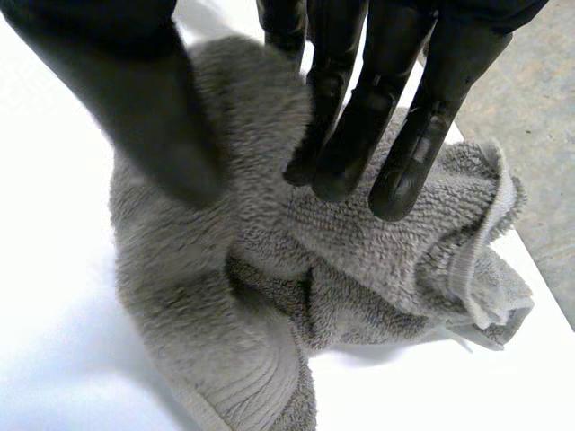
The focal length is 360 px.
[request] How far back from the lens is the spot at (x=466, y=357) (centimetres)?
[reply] 36.5
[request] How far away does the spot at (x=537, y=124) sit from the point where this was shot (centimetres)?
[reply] 63.4
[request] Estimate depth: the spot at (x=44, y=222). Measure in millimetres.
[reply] 260
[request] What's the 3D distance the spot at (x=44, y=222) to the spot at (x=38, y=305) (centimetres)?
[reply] 6.3
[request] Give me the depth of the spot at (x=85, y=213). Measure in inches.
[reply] 10.9
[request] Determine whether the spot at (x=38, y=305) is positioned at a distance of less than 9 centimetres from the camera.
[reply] no
